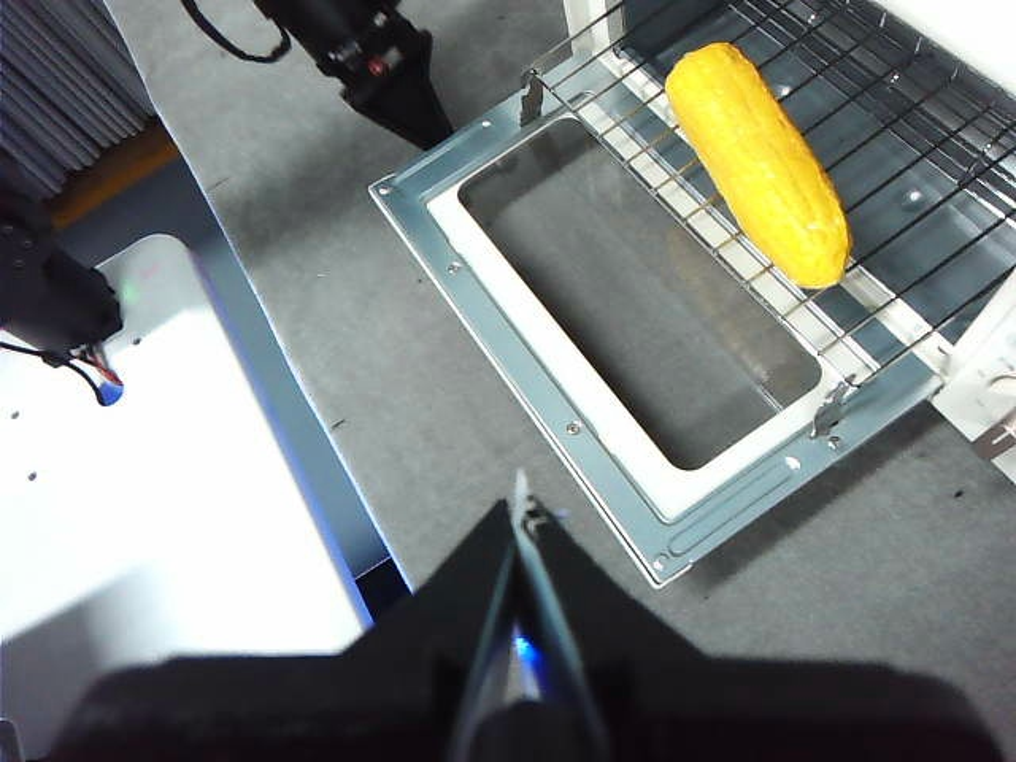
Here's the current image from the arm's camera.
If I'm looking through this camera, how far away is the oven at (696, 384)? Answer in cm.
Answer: 39.6
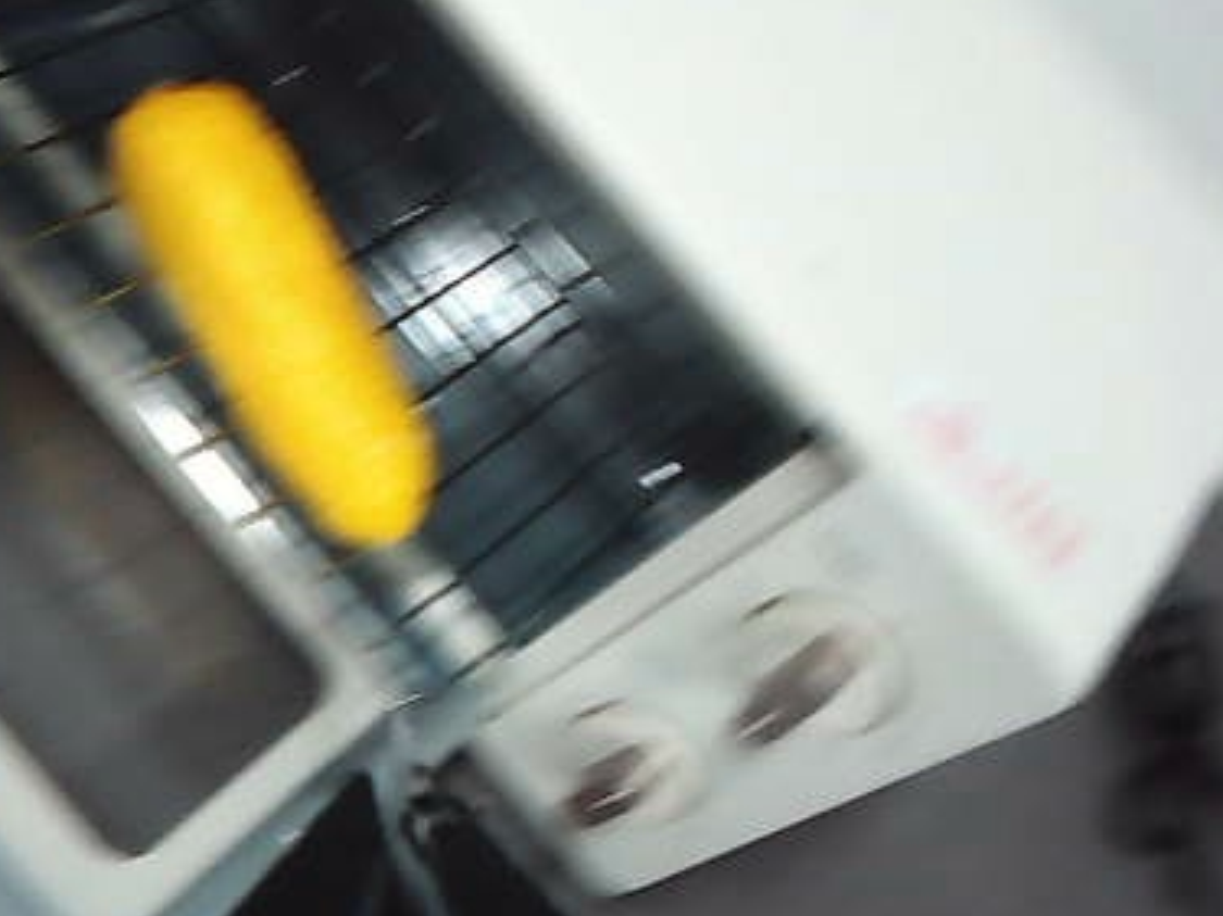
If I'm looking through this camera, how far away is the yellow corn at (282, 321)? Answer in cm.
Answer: 36.0
